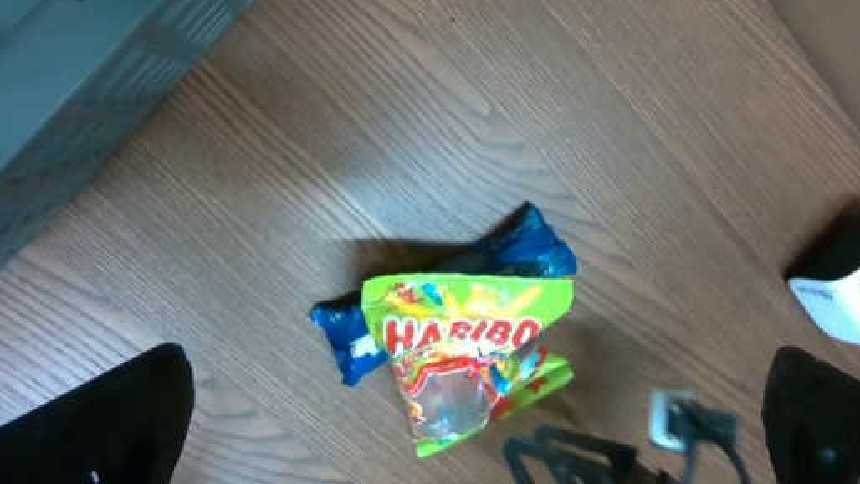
Query: From the camera, how far is the grey basket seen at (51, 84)?
Result: 16.2 cm
Query: Would you say the Haribo bag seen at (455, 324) is less than 18 cm from the gripper's fingertips?
Result: No
Query: What planar move lines the claw up with the grey basket, no forward motion?
Result: Left 12.6 cm / up 2.8 cm
